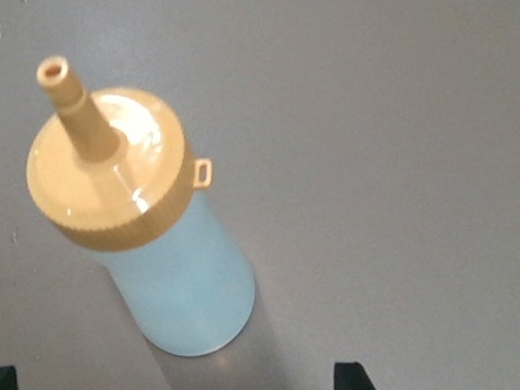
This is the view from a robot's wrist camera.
> Find the true width of the orange cap.
5.5 cm
> For a two-finger grasp, how wide is the nozzle at (x=94, y=138)?
1.0 cm
> How far apart are the nozzle at (x=94, y=138) and the orange cap at (x=114, y=170) in real space, point to point?
1.2 cm
